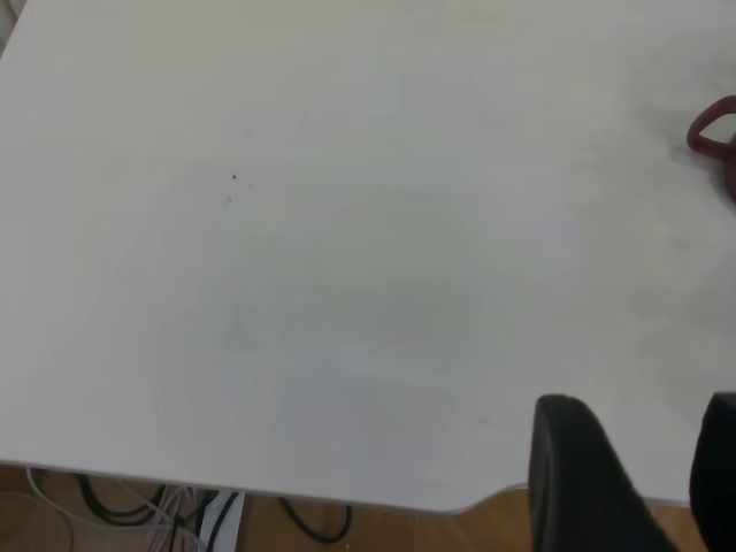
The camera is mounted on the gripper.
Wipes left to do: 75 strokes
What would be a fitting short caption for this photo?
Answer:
Gripper over a mostly bare table
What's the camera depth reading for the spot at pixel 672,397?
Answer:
490 mm.
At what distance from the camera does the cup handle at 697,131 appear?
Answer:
552 mm.
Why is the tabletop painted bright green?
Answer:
It isn't green; it's whitish.
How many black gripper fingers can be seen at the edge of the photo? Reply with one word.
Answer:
Two
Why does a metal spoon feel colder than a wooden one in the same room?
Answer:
Metal conducts heat away from your hand faster than wood does.
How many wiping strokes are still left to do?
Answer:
There are 75 strokes left to do.
